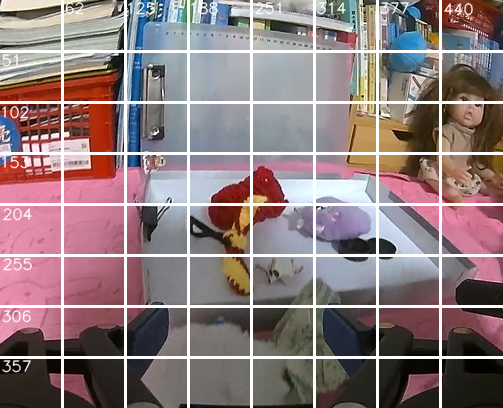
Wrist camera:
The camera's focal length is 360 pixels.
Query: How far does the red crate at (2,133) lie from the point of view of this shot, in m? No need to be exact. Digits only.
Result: 0.40
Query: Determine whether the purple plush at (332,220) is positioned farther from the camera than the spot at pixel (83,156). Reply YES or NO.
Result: NO
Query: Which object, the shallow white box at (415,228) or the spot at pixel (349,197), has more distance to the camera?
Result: spot at pixel (349,197)
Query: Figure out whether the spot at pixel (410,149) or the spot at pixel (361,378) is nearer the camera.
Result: spot at pixel (361,378)
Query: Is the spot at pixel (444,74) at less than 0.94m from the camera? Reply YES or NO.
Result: YES
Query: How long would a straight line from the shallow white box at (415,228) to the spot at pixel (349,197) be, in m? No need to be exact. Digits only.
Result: 0.11
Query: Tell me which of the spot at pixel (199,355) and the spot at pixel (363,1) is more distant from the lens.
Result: spot at pixel (363,1)
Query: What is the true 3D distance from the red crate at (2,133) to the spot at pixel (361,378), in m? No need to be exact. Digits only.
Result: 0.51
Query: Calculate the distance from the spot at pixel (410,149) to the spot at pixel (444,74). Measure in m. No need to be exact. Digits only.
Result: 0.16
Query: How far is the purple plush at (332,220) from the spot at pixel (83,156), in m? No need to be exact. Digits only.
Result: 0.34
